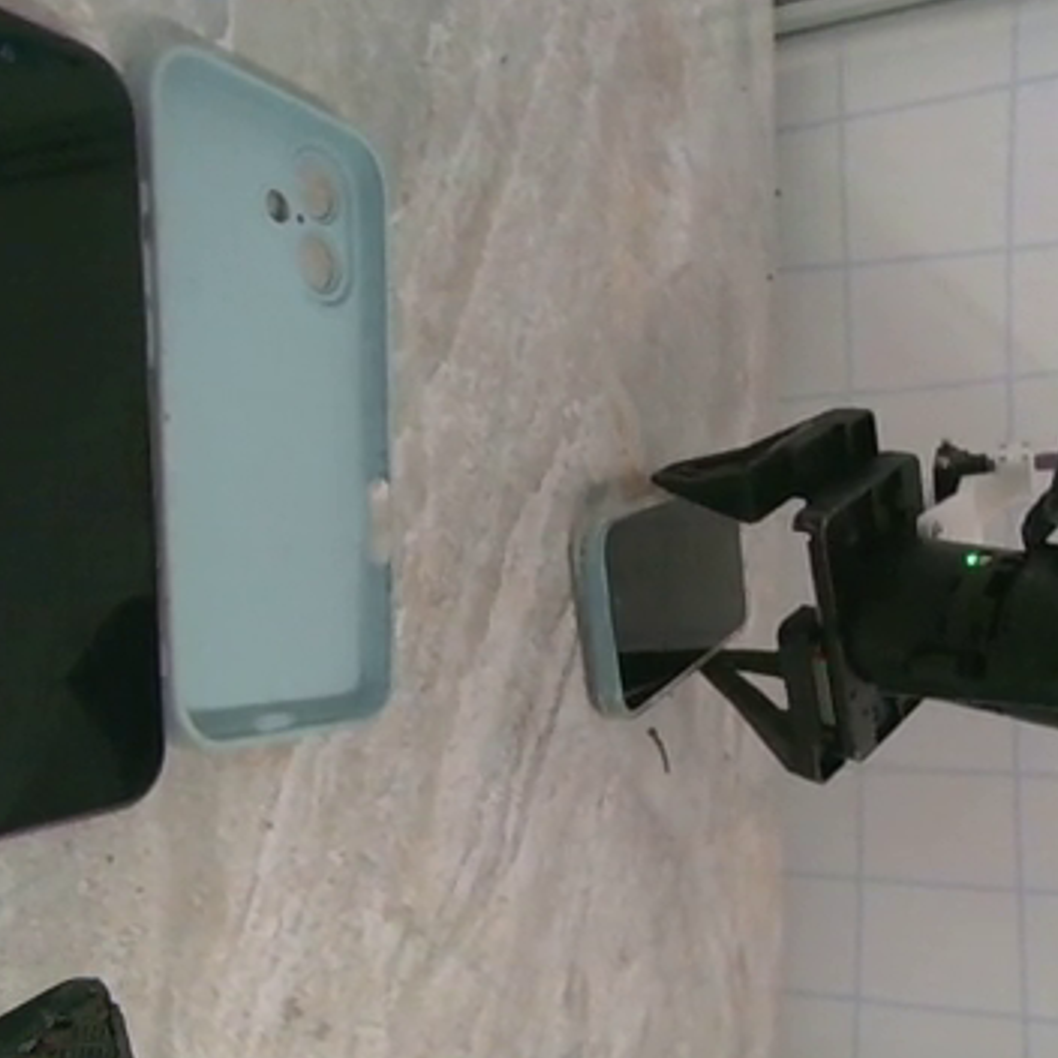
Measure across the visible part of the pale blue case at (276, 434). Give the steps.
True size ≈ 15.6 cm
Opposite edges: (256, 74), (293, 732)
Apparent size = √((293 − 256)² + (732 − 74)²) = 659 px
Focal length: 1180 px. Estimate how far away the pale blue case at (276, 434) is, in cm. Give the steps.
Depth = focal length × true size / apparent size = 1180 × 15.6 / 659 = 27.9 cm
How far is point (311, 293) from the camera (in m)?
0.293
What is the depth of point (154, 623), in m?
0.238
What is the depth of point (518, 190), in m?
0.386
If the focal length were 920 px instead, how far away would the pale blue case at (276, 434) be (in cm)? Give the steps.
Depth = focal length × true size / apparent size = 920 × 15.6 / 659 = 21.8 cm
